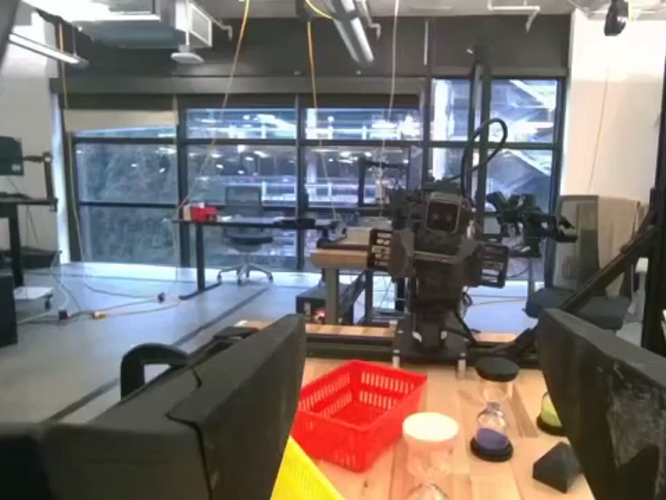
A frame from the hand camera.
the yellow basket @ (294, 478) observed depth (inches) = 15
the yellow basket lateral side relative to the gripper = left
